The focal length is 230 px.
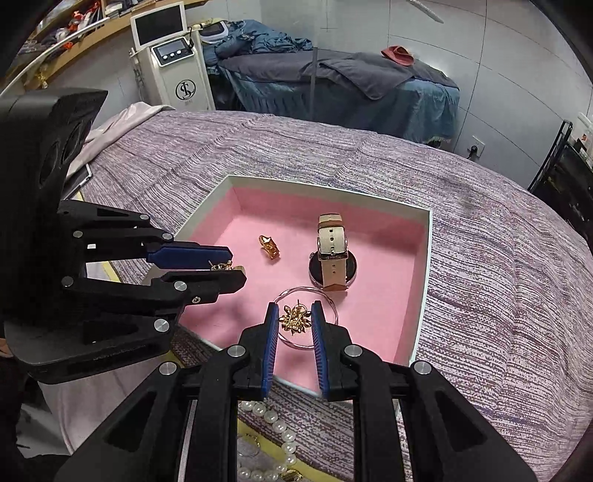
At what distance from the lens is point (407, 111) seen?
1.924 feet

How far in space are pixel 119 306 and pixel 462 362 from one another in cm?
21.7

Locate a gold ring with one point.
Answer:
(270, 248)

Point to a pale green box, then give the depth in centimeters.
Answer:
(429, 237), 13.8 centimeters

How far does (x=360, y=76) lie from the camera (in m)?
0.549

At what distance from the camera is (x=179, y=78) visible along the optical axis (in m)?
0.914

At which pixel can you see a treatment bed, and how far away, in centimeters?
(334, 85), 61.4 centimeters

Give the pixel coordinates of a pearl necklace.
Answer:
(276, 426)

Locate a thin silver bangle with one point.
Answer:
(330,300)

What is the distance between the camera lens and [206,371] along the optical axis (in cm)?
6.6

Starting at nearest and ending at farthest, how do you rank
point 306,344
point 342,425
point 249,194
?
1. point 342,425
2. point 306,344
3. point 249,194

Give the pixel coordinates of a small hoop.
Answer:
(247, 445)

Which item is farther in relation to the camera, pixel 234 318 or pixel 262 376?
pixel 234 318

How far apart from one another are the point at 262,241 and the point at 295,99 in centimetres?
90.3

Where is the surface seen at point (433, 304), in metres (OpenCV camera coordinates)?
(0.111, 0.044, 0.157)

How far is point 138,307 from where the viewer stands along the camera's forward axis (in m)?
0.083

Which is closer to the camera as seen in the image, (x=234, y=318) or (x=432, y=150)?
(x=234, y=318)

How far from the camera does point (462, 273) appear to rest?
16.4 cm

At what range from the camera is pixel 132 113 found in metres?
0.553

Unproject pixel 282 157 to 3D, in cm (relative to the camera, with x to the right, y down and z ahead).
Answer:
(-2.0, -13.3, 30.7)

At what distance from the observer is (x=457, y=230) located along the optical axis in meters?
0.192

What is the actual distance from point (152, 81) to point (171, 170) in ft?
3.821

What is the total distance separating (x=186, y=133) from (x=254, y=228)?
0.336 m
